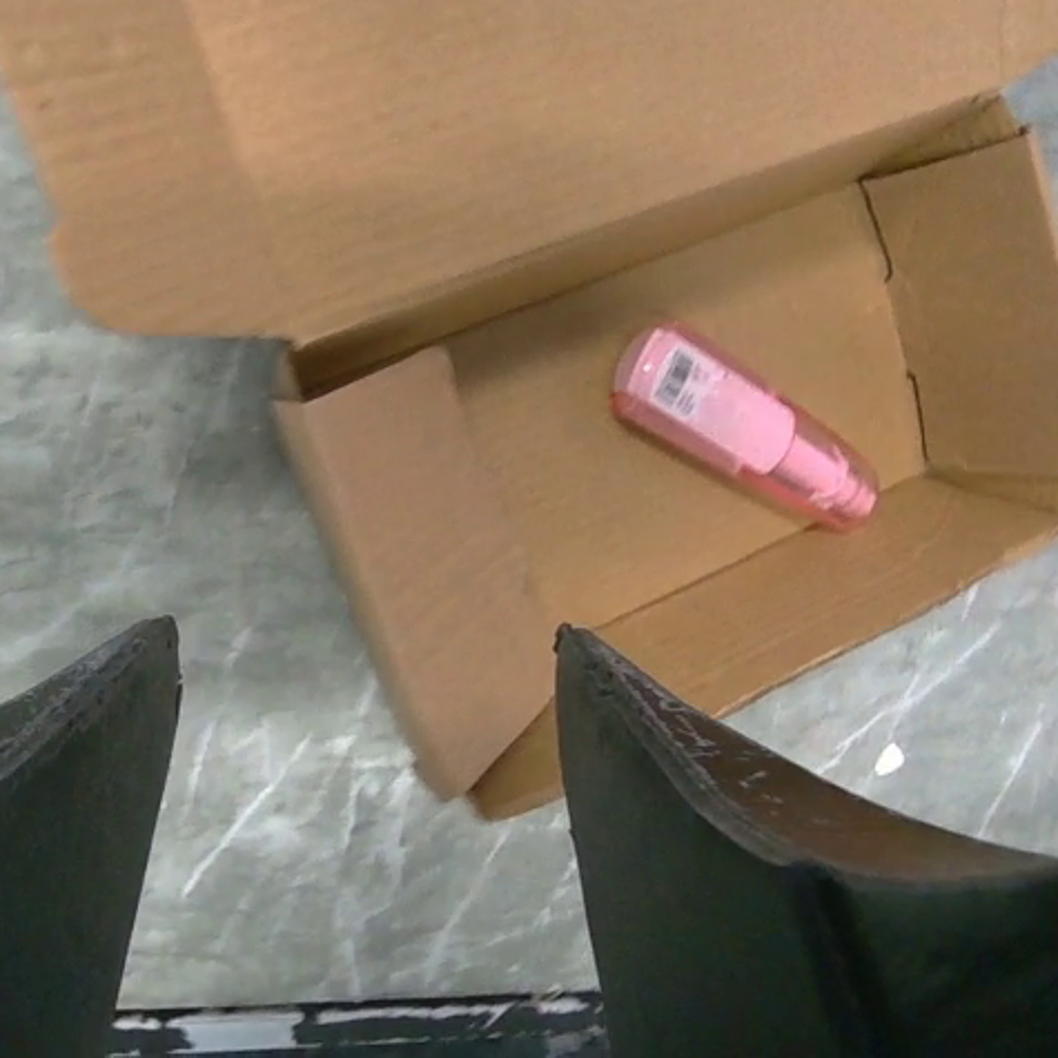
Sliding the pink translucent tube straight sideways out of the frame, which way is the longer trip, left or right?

left

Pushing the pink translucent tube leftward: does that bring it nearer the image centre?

yes

